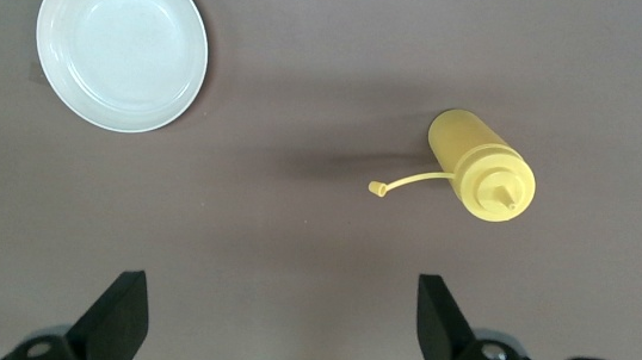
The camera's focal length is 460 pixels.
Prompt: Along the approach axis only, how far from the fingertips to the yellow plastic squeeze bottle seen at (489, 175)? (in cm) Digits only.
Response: 20.9

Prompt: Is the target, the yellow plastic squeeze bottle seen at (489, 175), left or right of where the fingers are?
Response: right

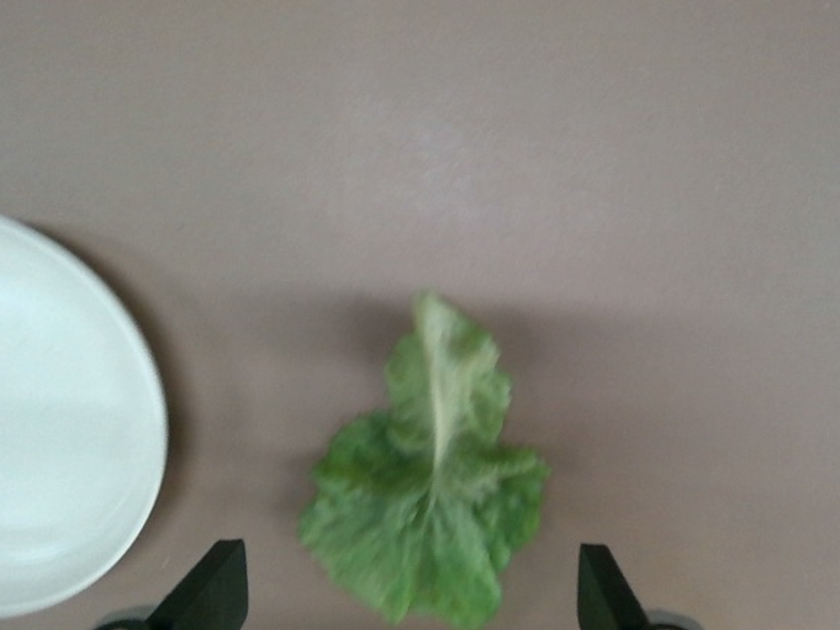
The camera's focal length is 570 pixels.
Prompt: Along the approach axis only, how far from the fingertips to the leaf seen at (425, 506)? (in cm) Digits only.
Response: 11.2

